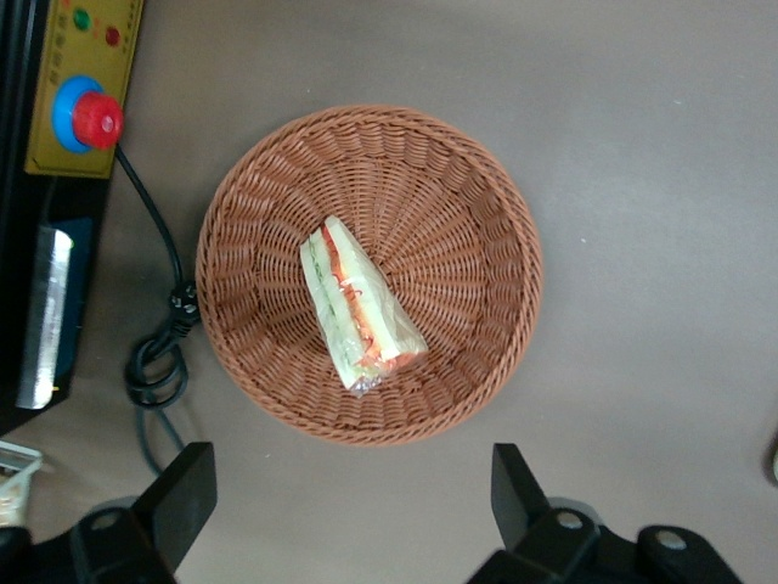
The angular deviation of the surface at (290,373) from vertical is 31°.
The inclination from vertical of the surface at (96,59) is 3°.
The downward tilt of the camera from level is 79°.
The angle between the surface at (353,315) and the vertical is 46°.
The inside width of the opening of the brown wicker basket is 273 millimeters.
